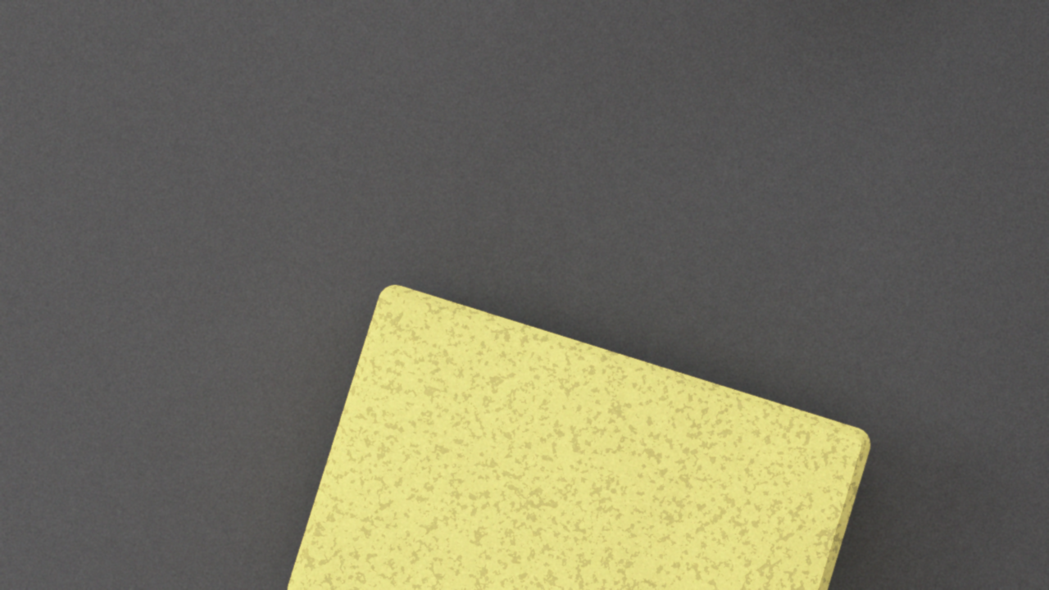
What is the Euclidean distance between the surface at (x=988, y=343) and the surface at (x=212, y=313)? (in inches) Digits only.
6

How far does the camera sit from the surface at (x=565, y=473)? (in inches) Digits only.
16

I'm wondering how far the surface at (x=529, y=426) is from the surface at (x=837, y=454). (in inches) Digits only.
2

depth from camera for the surface at (x=202, y=480)
(in inches) Digits only.
17

For this image, determine the depth of the surface at (x=988, y=343). (in inches) Digits only.
17

distance from camera to the surface at (x=815, y=587)? (in inches) Digits only.
16

